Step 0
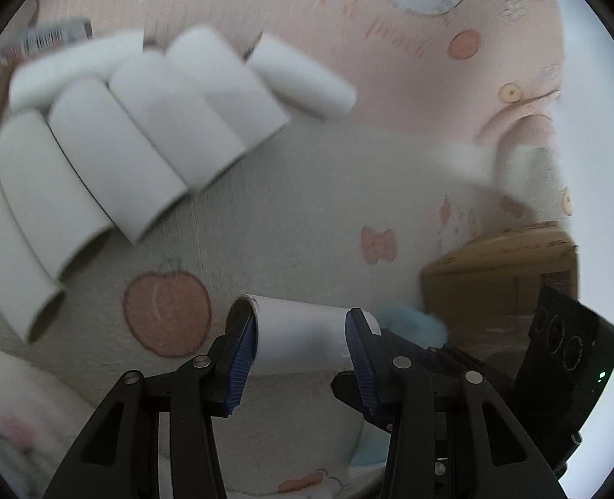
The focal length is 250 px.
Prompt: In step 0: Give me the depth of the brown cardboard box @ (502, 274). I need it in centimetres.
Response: 19.6cm

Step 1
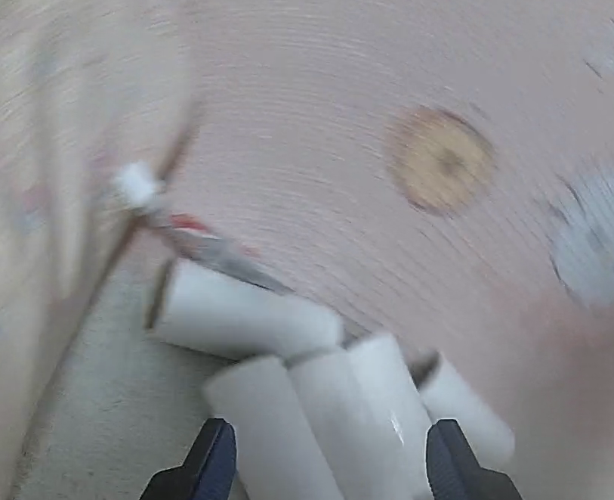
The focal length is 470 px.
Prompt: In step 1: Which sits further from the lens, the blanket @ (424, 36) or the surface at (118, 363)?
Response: The blanket @ (424, 36)

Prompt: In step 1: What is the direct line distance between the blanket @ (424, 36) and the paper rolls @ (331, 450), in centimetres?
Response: 24.1cm

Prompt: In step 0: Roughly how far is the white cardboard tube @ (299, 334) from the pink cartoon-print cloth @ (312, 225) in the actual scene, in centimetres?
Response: 10.0cm

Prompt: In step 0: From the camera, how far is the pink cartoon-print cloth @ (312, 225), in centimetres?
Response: 19.8cm

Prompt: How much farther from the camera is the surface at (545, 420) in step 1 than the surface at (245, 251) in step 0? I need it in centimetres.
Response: 24.0cm

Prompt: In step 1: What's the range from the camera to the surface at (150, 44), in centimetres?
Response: 20.8cm

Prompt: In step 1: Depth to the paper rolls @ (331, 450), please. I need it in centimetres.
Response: 23.1cm

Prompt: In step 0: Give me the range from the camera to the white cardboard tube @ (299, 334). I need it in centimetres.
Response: 11.9cm

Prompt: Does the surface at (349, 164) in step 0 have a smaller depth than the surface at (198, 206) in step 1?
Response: Yes

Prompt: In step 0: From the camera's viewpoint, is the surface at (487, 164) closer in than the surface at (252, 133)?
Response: No

